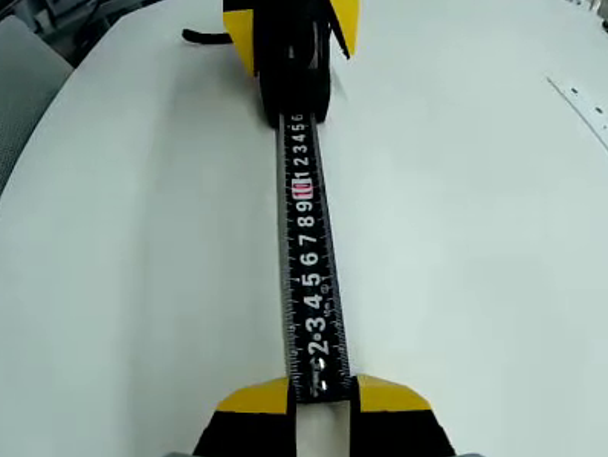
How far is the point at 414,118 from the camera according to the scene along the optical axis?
20.5 cm

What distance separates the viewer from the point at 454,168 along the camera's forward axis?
17.9 centimetres

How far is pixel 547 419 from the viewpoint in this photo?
0.324 ft

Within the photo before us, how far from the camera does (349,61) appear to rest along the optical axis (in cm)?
25.1

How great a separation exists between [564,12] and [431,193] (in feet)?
2.198

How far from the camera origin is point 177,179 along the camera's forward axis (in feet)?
0.637

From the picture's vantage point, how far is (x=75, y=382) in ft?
0.423

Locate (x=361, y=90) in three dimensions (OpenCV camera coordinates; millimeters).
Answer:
(42, -104, 225)

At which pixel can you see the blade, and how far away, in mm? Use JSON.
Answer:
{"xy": [309, 248], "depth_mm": 143}

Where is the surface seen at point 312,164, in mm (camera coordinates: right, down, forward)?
(4, -34, 168)

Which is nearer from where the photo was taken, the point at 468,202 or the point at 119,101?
the point at 468,202

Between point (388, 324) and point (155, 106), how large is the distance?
0.249 metres

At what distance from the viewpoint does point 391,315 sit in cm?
13.8

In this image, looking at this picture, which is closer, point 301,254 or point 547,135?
point 301,254

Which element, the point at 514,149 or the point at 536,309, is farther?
the point at 514,149

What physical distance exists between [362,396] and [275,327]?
6.0cm

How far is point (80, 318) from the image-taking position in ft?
0.489

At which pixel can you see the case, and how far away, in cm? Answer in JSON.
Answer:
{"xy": [292, 57], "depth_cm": 16.7}

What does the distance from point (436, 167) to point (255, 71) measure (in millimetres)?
131
